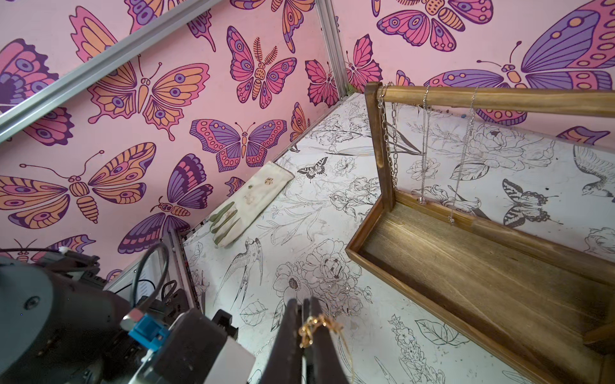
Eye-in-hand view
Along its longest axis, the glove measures 25.0 cm.
